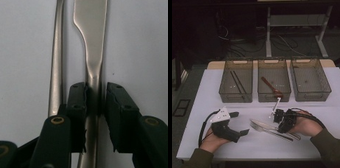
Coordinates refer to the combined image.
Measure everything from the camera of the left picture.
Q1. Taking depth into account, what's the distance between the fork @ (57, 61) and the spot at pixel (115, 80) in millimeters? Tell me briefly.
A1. ~40 millimeters

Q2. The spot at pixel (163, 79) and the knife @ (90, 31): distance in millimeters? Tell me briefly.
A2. Straight line: 59 millimeters.

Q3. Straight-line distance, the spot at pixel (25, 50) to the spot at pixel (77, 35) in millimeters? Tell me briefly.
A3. About 37 millimeters.

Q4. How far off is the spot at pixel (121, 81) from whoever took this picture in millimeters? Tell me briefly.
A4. That's 110 millimeters.

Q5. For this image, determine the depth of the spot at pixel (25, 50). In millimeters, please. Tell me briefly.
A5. 108 millimeters from the camera.

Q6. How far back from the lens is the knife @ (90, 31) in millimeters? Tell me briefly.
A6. It's 105 millimeters away.

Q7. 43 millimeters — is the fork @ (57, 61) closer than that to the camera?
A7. No

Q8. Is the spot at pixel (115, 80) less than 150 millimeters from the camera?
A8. Yes

